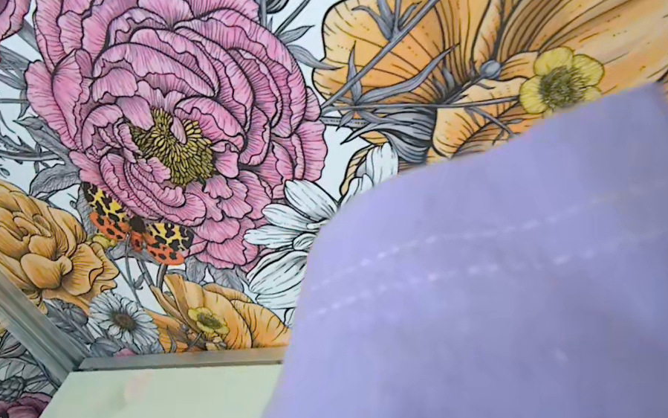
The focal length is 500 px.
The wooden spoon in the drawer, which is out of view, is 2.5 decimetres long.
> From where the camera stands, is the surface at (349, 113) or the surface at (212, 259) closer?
the surface at (349, 113)
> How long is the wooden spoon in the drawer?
The wooden spoon is 2.5 decimetres long.
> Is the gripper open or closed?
Can't tell; no gripper jaws are clearly visible
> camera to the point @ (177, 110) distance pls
19.9 inches
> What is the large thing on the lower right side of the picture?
It is a smooth, light purple object that looks like fabric, with two pale dashed lines like stitching across it.
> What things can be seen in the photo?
Floral-patterned surface, purple fabric-like object, metallic-looking strip, pale green surface
